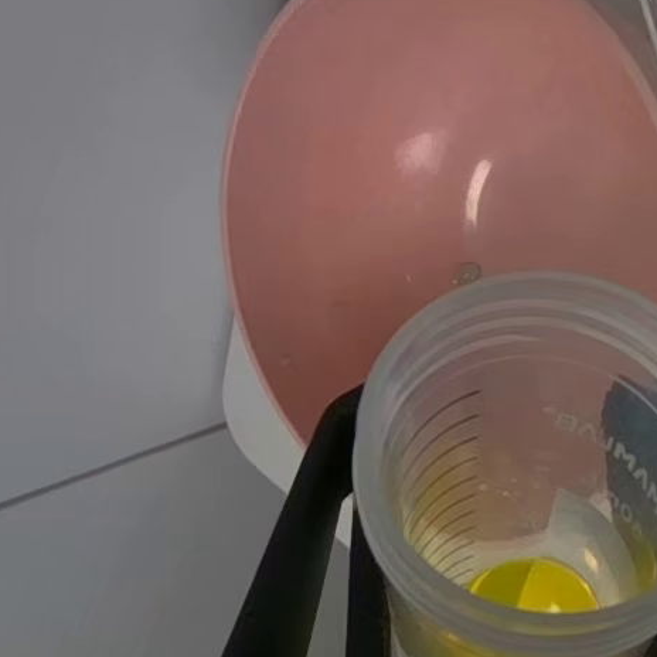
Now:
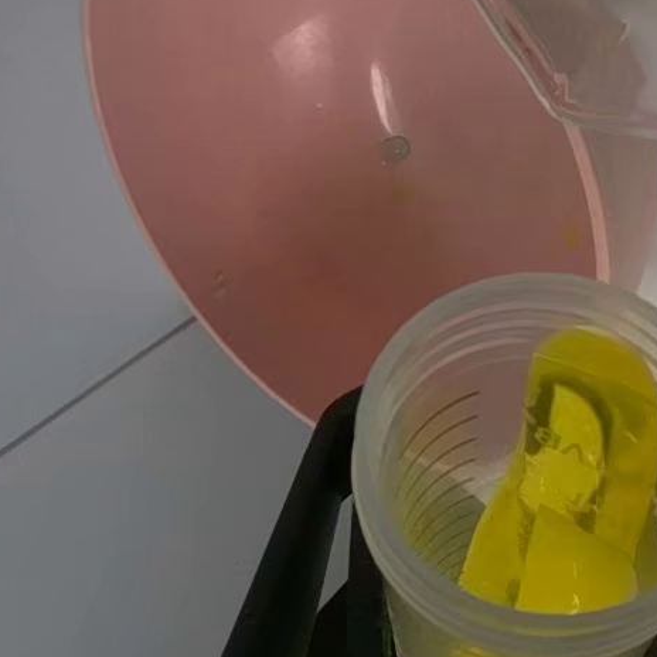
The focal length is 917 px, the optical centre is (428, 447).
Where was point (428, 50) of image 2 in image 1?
[522, 184]
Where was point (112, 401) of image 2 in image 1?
[122, 484]
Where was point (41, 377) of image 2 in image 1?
[69, 436]
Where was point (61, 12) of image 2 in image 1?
[196, 108]
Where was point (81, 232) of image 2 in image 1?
[148, 308]
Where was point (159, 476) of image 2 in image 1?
[139, 579]
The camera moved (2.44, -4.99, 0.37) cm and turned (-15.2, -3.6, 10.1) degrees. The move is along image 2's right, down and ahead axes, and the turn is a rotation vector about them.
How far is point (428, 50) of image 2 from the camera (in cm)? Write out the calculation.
In image 1: (522, 184)
Lens distortion: small
Without the rotation = (522, 184) rotated by (15.2, 3.6, -10.1) degrees = (519, -131)
Parallax in y = -131 - 50 = -181 px
Pixels from centre = -131 - 447 = -578 px
Depth = (focal length × move down - pixels from centre × move ahead) / parallax = (917 × (-4.99) - (-578) × 0.37) / (-181) = (-4575.83 - (-213.86)) / (-181) = -4361.97 / (-181) = 24.1 cm
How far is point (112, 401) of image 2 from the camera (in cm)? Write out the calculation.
In image 1: (122, 484)
Lens distortion: small
Without the rotation = (122, 484) rotated by (15.2, 3.6, -10.1) degrees = (170, 289)
Parallax in y = 289 - 401 = -112 px
Pixels from centre = 289 - 447 = -158 px
Depth = (focal length × move down - pixels from centre × move ahead) / parallax = (917 × (-4.99) - (-158) × 0.37) / (-112) = (-4575.83 - (-58.46)) / (-112) = -4517.37 / (-112) = 40.3 cm
